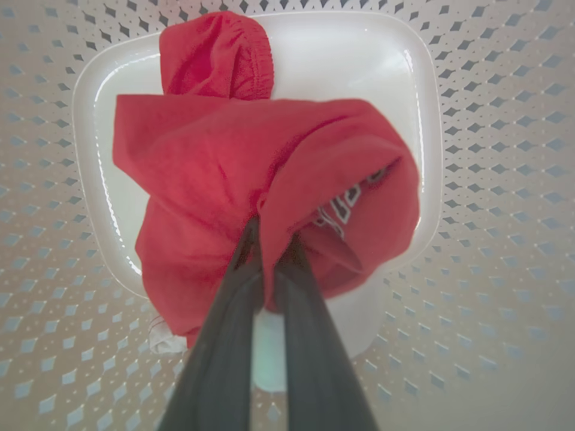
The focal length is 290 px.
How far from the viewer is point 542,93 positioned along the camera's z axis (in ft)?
0.477

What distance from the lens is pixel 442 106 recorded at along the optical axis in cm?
21.3

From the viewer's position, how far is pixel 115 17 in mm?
157

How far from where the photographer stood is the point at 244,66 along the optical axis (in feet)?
0.589

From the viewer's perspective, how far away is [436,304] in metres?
0.186

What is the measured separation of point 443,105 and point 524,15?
0.075 meters

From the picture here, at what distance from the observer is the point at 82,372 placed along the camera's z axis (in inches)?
5.73

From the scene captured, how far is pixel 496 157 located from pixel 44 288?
26.6cm

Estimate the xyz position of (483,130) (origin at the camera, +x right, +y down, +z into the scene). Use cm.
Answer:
(12.3, -5.3, 18.6)

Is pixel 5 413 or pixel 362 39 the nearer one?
pixel 5 413

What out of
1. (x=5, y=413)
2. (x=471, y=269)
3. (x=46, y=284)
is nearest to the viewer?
(x=5, y=413)

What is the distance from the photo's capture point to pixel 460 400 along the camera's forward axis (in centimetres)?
13.1

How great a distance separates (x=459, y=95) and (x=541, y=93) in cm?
5.7

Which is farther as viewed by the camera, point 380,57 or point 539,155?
point 380,57

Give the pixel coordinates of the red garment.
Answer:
(206,155)

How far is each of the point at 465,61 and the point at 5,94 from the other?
0.847ft

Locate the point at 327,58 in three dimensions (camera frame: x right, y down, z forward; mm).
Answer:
(29, -113, 210)

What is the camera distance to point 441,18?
17.9 cm
